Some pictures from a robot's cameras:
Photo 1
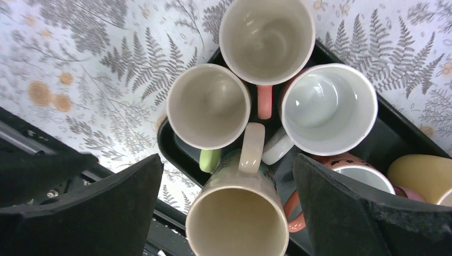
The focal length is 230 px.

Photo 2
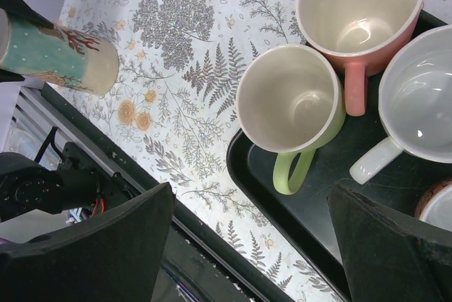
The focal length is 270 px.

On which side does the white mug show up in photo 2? right
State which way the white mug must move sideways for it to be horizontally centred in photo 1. left
